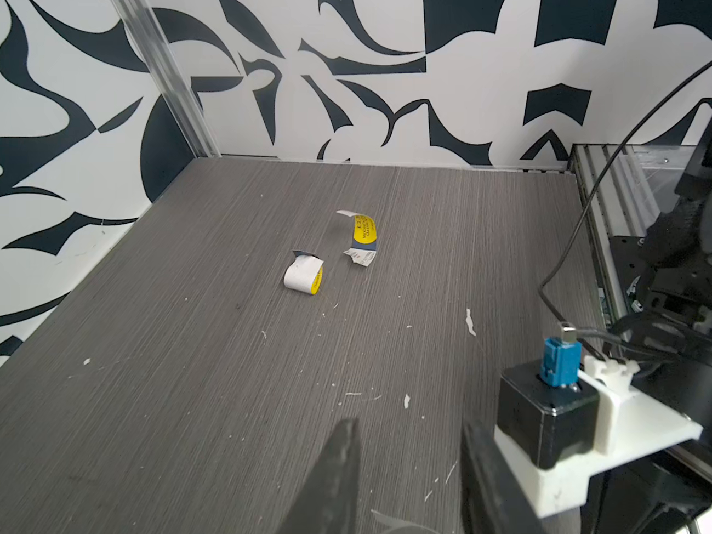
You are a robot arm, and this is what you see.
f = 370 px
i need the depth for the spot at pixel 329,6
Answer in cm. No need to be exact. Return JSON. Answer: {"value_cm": 54}
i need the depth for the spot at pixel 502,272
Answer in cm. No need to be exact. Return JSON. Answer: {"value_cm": 46}
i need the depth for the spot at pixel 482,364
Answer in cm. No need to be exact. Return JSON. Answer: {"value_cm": 39}
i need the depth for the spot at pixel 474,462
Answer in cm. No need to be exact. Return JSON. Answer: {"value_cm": 7}
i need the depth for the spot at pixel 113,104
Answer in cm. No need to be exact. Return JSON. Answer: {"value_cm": 63}
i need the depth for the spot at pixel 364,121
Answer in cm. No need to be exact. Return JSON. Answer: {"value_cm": 67}
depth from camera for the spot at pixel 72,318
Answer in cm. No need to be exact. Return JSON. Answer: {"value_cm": 55}
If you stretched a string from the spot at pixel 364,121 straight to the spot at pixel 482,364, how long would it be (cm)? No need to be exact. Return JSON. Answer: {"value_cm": 46}
